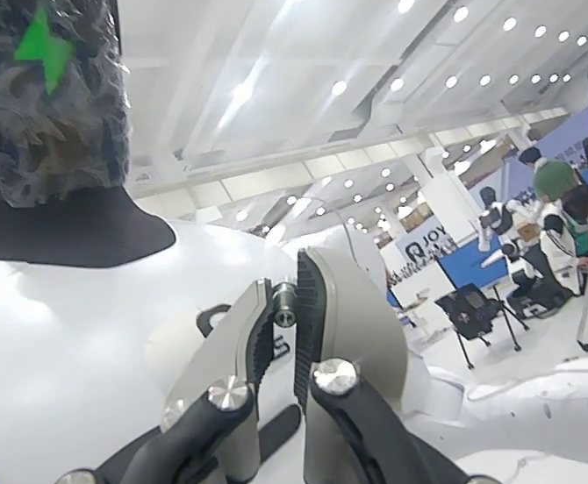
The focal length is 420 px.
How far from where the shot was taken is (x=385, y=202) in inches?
283.79

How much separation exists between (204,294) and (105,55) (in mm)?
193

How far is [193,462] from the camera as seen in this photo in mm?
73

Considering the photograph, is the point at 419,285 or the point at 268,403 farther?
the point at 419,285

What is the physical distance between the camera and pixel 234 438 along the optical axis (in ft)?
0.263

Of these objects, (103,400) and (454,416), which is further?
(454,416)

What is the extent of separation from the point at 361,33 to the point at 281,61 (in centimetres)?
109.5

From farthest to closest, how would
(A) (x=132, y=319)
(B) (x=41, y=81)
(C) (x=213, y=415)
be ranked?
1. (B) (x=41, y=81)
2. (A) (x=132, y=319)
3. (C) (x=213, y=415)

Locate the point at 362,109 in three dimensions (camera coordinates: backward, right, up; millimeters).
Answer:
(-7146, 1197, 2175)

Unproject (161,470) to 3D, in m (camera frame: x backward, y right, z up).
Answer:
(-0.068, -0.022, -0.039)

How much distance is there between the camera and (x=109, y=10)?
1.028 feet

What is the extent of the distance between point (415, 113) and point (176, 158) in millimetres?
4304

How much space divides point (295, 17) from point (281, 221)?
2.941 meters

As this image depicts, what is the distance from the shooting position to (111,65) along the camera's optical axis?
313mm

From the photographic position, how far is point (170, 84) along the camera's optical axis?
15.264 ft

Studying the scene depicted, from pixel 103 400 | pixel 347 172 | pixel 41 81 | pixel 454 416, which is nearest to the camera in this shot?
pixel 103 400

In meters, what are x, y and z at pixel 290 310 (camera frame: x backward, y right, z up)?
(-0.124, 0.001, -0.020)

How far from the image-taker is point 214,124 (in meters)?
5.441

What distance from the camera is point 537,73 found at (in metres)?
7.670

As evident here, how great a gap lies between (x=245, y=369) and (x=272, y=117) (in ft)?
20.488

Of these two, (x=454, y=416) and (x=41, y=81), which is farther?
(x=454, y=416)

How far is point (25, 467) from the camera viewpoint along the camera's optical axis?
0.629 ft

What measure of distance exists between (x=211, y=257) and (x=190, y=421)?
0.237 metres
